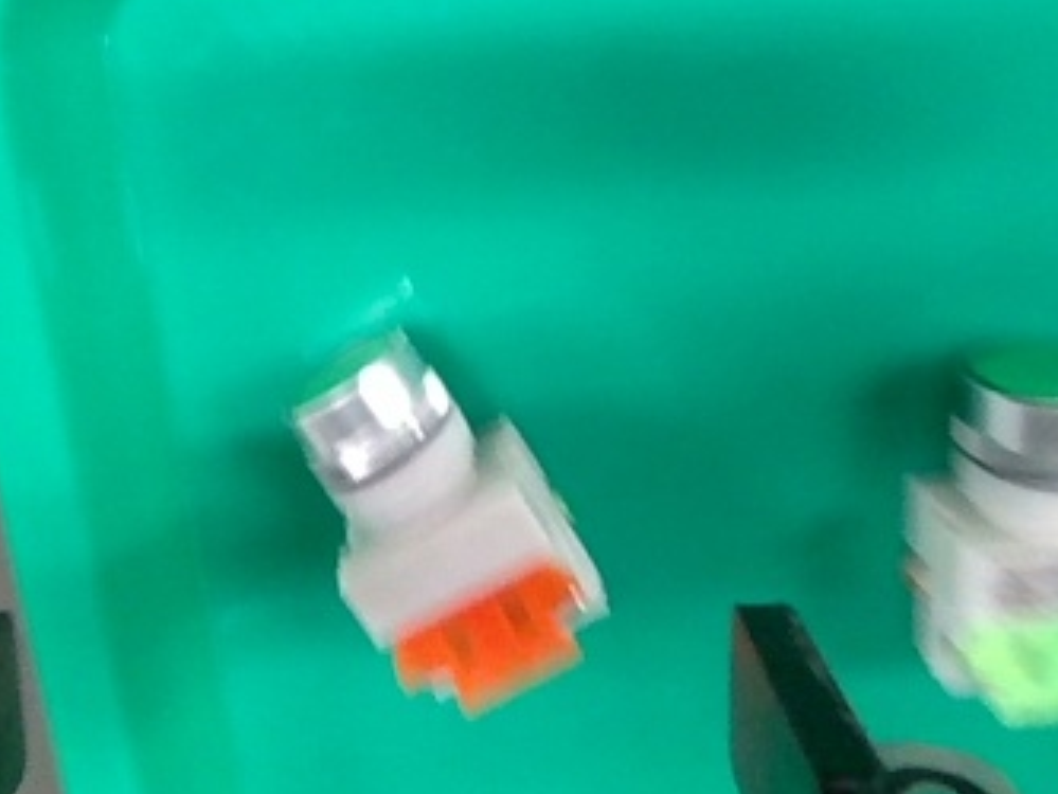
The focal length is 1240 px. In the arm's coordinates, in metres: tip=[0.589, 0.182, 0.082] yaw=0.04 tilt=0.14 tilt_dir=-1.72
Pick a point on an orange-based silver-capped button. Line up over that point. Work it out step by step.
Orange-based silver-capped button: pixel (440, 531)
Going straight down, the gripper lands at: (405, 521)
Offset right in the image ≈ 0.006 m
Offset up in the image ≈ -0.001 m
Image right, in the arm's axes = (cos(yaw), sin(yaw)) = (cos(0.04), sin(0.04)) = (0.999, 0.040)
Image up, in the arm's axes = (-sin(yaw), cos(yaw)) = (-0.040, 0.999)
Move = offset right · image right + offset up · image up = 0.006 · (0.999, 0.040) + (-0.001) · (-0.040, 0.999) = (0.006, -0.001) m
New position = tip + move = (0.589, 0.182) + (0.006, -0.001) = (0.595, 0.181) m
Length of the move = √(0.006² + (-0.001)²) = 0.006 m
Lined up already (within 0.02 m)? 0.006 < 0.02, so yes
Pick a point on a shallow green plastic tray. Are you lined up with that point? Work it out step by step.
Shallow green plastic tray: pixel (33, 404)
Going straight down, the gripper lands at: (405, 521)
Offset right in the image ≈ -0.062 m
Offset up in the image ≈ 0.023 m
Image right, in the arm's axes = (cos(yaw), sin(yaw)) = (cos(0.04), sin(0.04)) = (0.999, 0.040)
Image up, in the arm's axes = (-sin(yaw), cos(yaw)) = (-0.040, 0.999)
Move = offset right · image right + offset up · image up = -0.062 · (0.999, 0.040) + 0.023 · (-0.040, 0.999) = (-0.063, 0.020) m
New position = tip + move = (0.589, 0.182) + (-0.063, 0.020) = (0.526, 0.202) m
Length of the move = √((-0.063)² + 0.020²) = 0.066 m
Lined up (within 0.02 m)? 0.066 ≥ 0.02, so no
